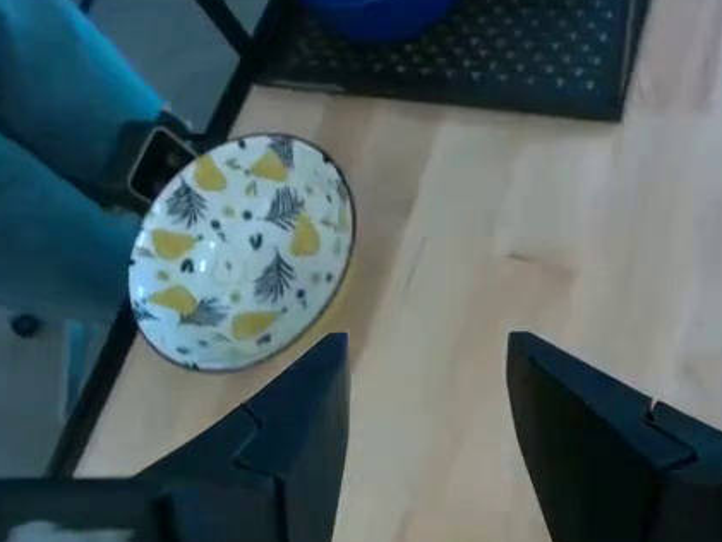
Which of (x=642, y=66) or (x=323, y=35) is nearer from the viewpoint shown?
(x=642, y=66)

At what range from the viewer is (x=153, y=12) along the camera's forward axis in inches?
78.68

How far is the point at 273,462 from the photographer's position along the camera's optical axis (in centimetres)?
6.1

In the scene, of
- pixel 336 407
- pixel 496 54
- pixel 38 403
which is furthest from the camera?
pixel 38 403

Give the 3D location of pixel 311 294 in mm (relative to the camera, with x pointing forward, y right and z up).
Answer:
(291, -25, -12)

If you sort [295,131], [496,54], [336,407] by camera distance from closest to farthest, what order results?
[336,407]
[496,54]
[295,131]

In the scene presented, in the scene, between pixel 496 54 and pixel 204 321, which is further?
pixel 496 54

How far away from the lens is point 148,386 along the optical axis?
0.317 m

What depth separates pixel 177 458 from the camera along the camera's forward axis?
0.205 feet

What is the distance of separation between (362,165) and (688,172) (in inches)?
6.66

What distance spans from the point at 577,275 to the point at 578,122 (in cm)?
8.6

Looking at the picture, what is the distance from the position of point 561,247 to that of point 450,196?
65mm

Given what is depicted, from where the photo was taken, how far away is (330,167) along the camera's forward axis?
260 mm

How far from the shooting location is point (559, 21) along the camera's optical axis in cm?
31.0

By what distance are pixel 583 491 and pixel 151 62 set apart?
6.847ft

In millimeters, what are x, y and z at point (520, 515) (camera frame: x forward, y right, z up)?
(227, 66, -101)

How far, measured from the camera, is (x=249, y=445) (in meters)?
0.065

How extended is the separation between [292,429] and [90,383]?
304mm

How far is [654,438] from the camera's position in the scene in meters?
0.065

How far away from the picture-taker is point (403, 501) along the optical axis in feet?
0.807

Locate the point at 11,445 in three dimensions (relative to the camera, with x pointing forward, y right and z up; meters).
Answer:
(1.418, -0.867, -0.432)

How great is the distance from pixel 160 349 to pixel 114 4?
2.280 meters

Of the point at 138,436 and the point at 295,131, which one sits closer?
the point at 138,436
